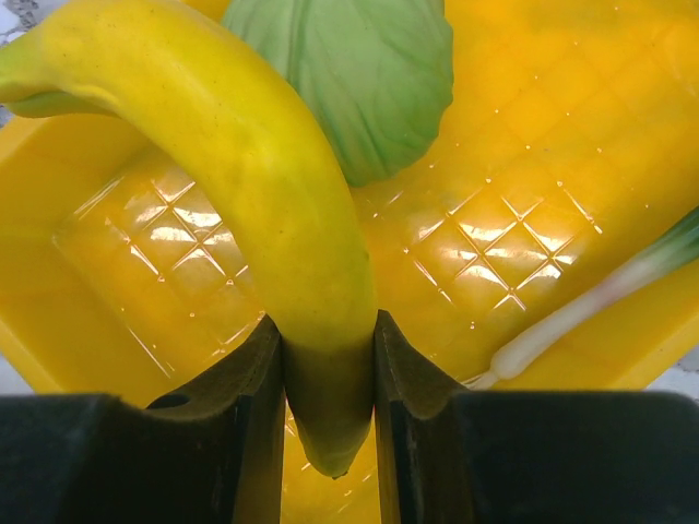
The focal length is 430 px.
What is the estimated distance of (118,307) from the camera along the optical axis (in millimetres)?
230

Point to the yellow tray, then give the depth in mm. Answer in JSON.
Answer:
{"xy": [524, 131], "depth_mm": 223}

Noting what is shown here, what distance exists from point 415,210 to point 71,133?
6.32 inches

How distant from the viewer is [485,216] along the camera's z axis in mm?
224

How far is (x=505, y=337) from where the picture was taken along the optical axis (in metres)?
0.225

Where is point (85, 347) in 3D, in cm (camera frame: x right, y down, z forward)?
(-12.7, 4.0, 20.2)

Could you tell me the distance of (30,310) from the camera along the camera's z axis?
7.53 inches

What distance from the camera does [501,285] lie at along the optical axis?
22.4 cm

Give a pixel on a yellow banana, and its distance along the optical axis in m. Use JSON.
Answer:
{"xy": [262, 164], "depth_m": 0.096}

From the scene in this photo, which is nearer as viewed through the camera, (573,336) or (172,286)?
(573,336)

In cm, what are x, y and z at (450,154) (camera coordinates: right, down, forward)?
(5.1, -5.7, 22.4)

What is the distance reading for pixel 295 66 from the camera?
14.3 cm

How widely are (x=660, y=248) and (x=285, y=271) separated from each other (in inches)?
7.07

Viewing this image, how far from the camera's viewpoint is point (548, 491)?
0.095 feet

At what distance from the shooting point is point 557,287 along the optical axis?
0.223 metres

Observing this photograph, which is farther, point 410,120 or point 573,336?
point 573,336

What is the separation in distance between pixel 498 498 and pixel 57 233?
248 millimetres

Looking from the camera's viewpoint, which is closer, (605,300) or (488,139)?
(605,300)

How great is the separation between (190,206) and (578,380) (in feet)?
0.683

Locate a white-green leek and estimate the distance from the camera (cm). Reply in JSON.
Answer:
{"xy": [579, 311], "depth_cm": 20.5}
